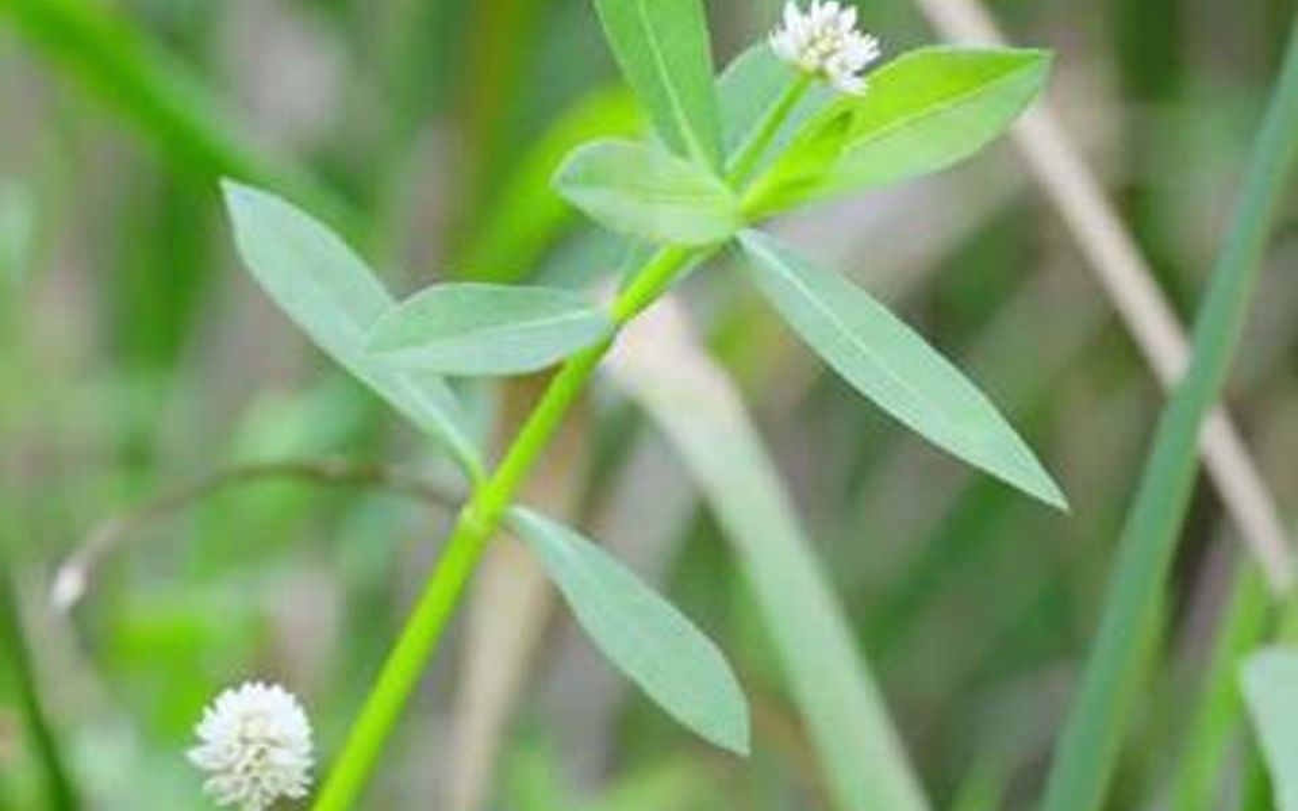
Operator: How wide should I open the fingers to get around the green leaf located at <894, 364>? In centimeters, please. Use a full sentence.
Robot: To fit around the green leaf located at <894, 364>, the fingers should spread 0.8 cm.
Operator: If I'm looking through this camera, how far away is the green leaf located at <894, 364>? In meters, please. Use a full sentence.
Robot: From the lens, the green leaf located at <894, 364> is about 0.499 m away.
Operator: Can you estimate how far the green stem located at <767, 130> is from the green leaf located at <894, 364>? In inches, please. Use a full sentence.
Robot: In the real scene, the green leaf located at <894, 364> and the green stem located at <767, 130> are separated by 1.1 in, point to point.
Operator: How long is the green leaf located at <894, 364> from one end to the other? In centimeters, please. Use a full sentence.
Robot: The longest side of the green leaf located at <894, 364> is approximately 4.4 cm.
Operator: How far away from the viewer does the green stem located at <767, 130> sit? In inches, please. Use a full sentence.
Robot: The z-distance from the camera to the green stem located at <767, 130> is 19.7 in.
